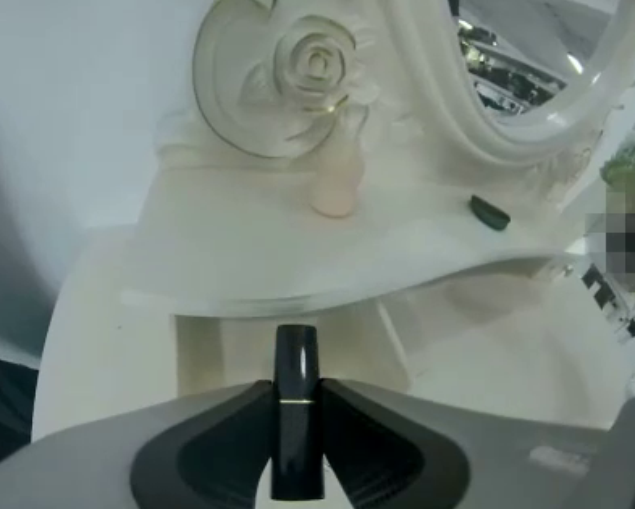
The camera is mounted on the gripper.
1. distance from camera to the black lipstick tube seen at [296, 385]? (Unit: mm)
98
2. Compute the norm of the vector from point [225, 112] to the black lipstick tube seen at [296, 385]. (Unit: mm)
200
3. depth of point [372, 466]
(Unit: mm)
65
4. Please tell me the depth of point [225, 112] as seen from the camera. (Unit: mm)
175
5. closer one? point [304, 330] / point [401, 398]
point [401, 398]
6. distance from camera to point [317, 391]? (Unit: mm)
98
